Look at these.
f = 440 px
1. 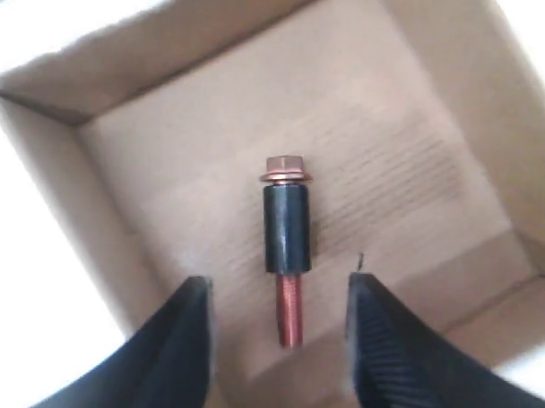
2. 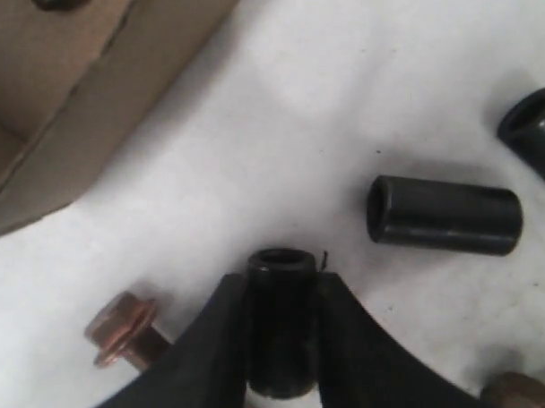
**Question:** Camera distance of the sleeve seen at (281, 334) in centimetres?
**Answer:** 10.6

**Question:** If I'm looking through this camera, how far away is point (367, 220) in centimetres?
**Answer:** 12.2

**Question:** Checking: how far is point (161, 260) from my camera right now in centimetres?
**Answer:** 12.6

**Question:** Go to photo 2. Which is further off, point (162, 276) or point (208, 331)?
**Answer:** point (162, 276)

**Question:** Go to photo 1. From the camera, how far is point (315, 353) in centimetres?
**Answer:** 16.4

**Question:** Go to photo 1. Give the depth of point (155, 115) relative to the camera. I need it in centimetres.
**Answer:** 16.5

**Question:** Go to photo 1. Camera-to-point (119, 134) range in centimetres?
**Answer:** 16.4

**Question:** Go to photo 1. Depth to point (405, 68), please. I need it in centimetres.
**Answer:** 17.3

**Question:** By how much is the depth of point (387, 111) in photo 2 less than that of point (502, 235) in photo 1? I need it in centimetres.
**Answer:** 4.7

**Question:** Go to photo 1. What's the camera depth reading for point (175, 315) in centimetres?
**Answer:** 9.3

